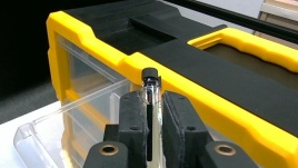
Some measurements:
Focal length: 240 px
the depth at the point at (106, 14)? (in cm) The depth is 27.3 cm.
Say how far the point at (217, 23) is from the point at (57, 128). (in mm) Somewhere around 1428 mm.
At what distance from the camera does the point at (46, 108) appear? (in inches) I'd say 23.3 in.
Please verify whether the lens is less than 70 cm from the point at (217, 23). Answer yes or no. no
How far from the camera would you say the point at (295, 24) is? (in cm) Estimated at 122.0 cm.
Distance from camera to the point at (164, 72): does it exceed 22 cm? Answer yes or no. no
